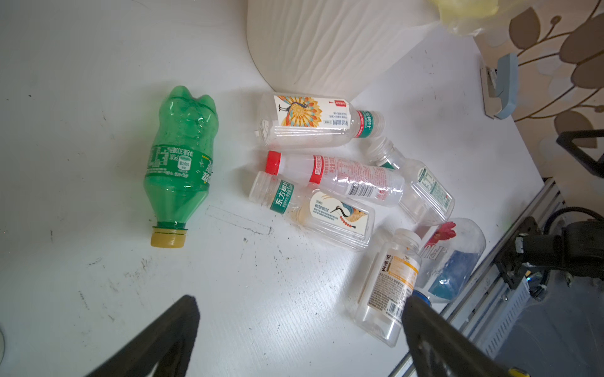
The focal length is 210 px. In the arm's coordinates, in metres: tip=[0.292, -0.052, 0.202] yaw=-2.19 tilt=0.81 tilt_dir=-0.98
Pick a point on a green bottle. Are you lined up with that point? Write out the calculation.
Green bottle: pixel (181, 156)
Spot straight below the gripper: (246, 273)
Offset right in the picture ≈ -0.079 m
Offset up in the picture ≈ 0.111 m
Picture right, in the arm's axes = (cos(yaw), sin(yaw)) = (cos(-2.19), sin(-2.19)) = (-0.580, -0.814)
Picture up, in the arm's axes = (-sin(yaw), cos(yaw)) = (0.814, -0.580)
Move = offset right * picture right + offset up * picture up = -0.079 * (-0.580, -0.814) + 0.111 * (0.814, -0.580) = (0.136, 0.000) m
Goal = tip + move = (0.292, -0.052) + (0.136, 0.000) = (0.428, -0.052) m
Distance to move = sqrt(0.136^2 + 0.000^2) = 0.136 m
Lined up (within 0.02 m)? 0.136 >= 0.02, so no
